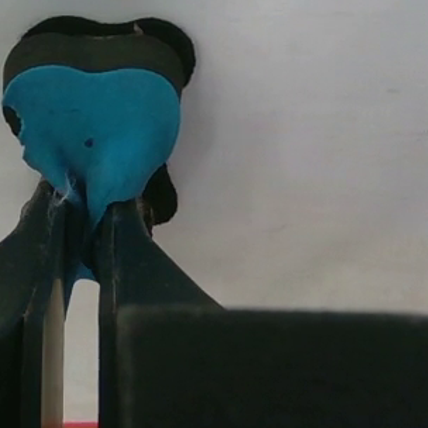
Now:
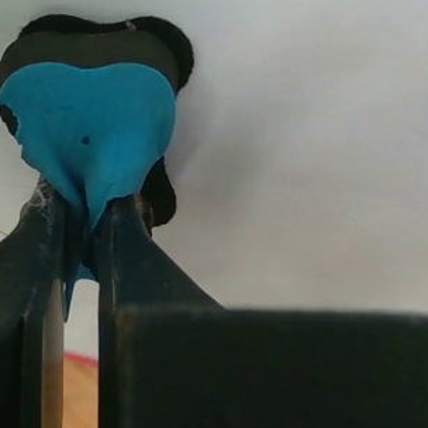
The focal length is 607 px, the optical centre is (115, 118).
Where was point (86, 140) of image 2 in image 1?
moved
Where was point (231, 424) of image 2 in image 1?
on the gripper
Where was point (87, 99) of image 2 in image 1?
moved
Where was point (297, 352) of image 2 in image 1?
on the gripper
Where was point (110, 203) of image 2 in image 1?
on the gripper
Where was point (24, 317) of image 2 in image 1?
on the gripper
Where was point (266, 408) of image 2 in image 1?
on the gripper
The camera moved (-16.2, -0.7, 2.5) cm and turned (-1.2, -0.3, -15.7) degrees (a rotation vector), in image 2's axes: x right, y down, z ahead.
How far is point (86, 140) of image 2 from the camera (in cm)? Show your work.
Same point in image 1: it moved, so can't triangulate
Depth: about 11.7 cm
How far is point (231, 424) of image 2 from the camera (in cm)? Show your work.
Same point in image 1: it moves with the camera, so can't triangulate
Depth: about 3.0 cm
